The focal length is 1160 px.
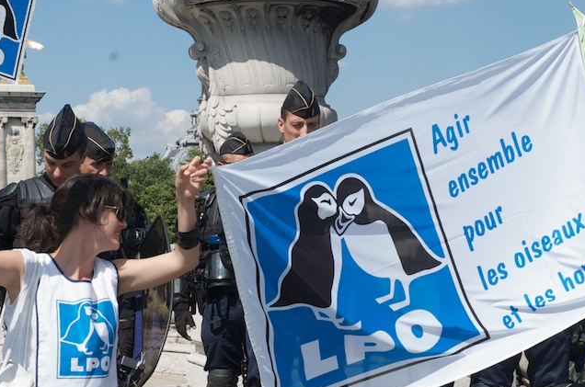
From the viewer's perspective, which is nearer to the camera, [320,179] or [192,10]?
[320,179]

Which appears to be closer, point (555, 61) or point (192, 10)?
point (555, 61)

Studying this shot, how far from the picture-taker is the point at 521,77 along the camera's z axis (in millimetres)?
4585

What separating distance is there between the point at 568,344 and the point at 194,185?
2.27 meters

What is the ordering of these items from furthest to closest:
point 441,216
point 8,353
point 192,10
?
point 192,10 → point 441,216 → point 8,353

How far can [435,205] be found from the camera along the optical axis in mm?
4455

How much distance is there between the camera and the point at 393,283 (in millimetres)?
4471

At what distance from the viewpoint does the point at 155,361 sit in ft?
18.4

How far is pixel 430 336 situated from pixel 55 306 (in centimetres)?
145

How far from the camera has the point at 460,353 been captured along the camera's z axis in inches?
169

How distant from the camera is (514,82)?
4.57m

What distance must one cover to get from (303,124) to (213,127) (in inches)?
129

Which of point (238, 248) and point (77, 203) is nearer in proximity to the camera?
point (77, 203)

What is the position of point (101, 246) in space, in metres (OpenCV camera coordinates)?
(-0.63, 0.18, 3.85)

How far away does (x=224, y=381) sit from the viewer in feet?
22.7

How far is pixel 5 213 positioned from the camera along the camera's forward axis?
5.24 meters

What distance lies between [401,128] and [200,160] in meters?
0.80

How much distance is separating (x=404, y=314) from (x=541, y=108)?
0.98 meters

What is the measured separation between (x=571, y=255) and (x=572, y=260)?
0.02 m

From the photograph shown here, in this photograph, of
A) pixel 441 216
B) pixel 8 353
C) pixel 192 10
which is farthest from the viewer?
pixel 192 10

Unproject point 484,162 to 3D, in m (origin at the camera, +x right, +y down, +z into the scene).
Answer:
(0.74, -0.12, 4.44)

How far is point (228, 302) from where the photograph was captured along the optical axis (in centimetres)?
668

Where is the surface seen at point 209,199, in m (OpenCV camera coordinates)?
(-0.48, 0.04, 6.71)
